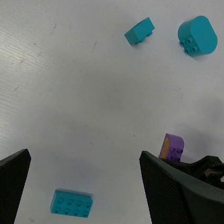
the long teal brick located at [72, 202] left or right of hand	left
gap fingertips the small teal brick located at [139, 31]	228 millimetres
